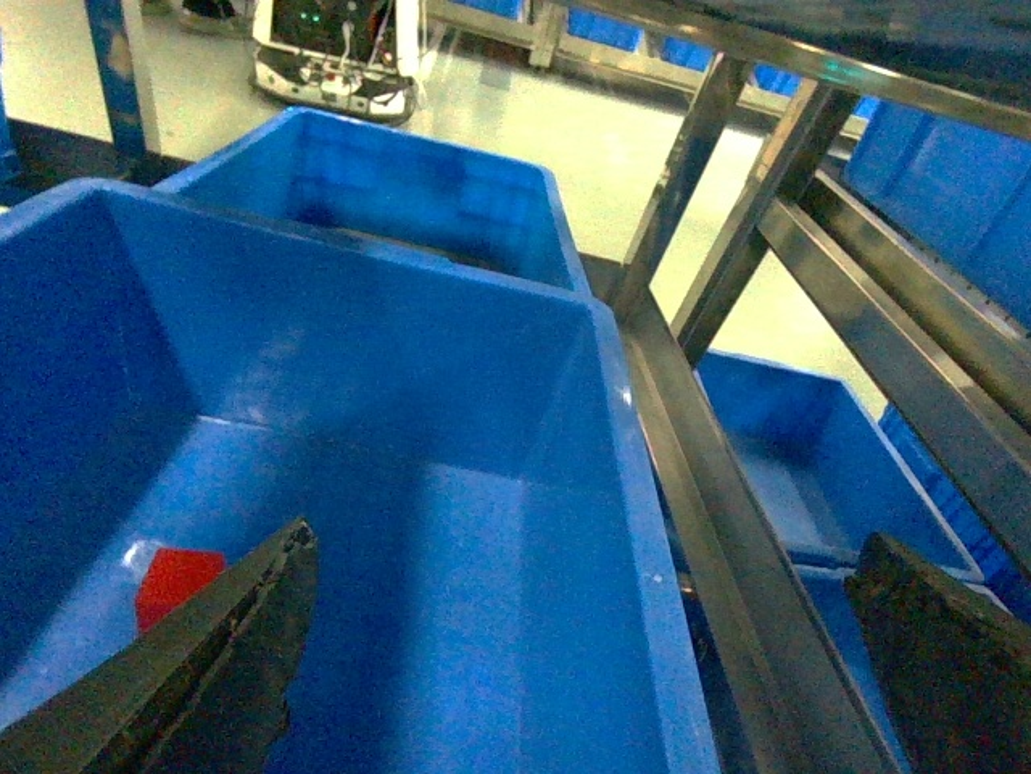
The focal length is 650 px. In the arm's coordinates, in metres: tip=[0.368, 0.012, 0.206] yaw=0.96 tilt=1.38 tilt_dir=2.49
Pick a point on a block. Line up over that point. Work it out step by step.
Block: pixel (174, 581)
Where the gripper would land: below the image
Error right in the image ≈ -0.145 m
Error up in the image ≈ 0.129 m
Image right, in the arm's axes = (cos(yaw), sin(yaw)) = (cos(0.96), sin(0.96)) = (0.574, 0.819)
Image up, in the arm's axes = (-sin(yaw), cos(yaw)) = (-0.819, 0.574)
Move = error right × image right + error up × image up = -0.145 × (0.574, 0.819) + 0.129 × (-0.819, 0.574) = (-0.189, -0.045) m
Target = tip + move = (0.368, 0.012) + (-0.189, -0.045) = (0.179, -0.033) m
Length of the move = √((-0.189)² + (-0.045)²) = 0.194 m
Lined up before the move (within 0.02 m)? 0.194 ≥ 0.02, so no
